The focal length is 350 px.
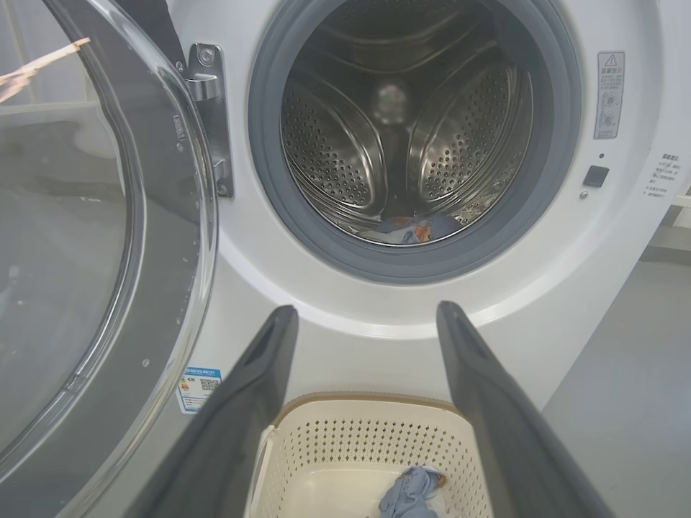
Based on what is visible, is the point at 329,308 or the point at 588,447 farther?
the point at 588,447

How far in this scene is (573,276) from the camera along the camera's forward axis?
1.284 feet

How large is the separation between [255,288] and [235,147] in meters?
0.156

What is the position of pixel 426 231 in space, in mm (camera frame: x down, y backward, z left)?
(-33, -424, -98)

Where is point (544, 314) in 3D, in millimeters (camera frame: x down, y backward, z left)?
(70, -424, -248)

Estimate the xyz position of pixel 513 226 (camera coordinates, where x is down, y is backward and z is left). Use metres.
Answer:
(-0.036, -0.381, -0.187)

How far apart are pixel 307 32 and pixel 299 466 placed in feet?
1.676

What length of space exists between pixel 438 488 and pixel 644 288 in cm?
99.8

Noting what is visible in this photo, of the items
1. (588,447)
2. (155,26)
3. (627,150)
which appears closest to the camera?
(155,26)

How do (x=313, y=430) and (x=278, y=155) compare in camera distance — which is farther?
(x=313, y=430)

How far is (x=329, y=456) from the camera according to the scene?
19.93 inches

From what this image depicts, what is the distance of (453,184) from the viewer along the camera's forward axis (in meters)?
0.401

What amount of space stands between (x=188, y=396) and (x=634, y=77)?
0.643m

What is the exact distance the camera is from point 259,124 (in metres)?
0.328

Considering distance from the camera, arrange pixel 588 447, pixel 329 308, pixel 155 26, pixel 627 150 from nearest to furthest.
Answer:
pixel 155 26
pixel 627 150
pixel 329 308
pixel 588 447

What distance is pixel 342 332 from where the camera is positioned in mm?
446

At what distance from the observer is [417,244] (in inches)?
16.93

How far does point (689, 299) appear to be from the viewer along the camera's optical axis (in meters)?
0.989

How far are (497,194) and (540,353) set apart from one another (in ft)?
0.761

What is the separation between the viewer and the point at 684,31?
0.255 meters

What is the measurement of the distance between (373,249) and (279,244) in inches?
4.38

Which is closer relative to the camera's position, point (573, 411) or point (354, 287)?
point (354, 287)

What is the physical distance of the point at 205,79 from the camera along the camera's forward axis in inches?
11.82
